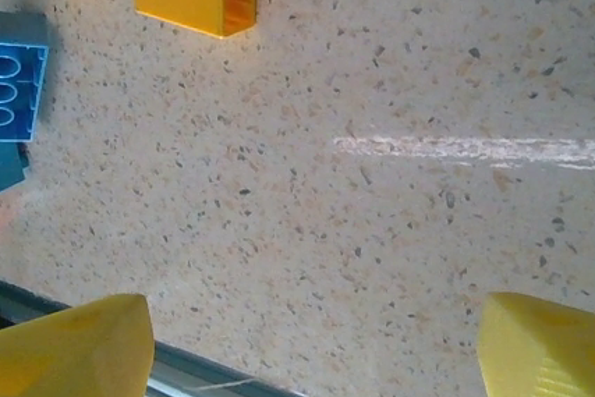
[request] Where, left or right, would the blue brick near (4, 45) be in a top-bottom flipped copy of the picture?
[A] right
[B] left
[reply] [B] left
[request] Annotating this image, I draw a line starting at the blue brick near (4, 45) and ending at the gripper. Does it head right or left?
[A] left
[B] right
[reply] [B] right
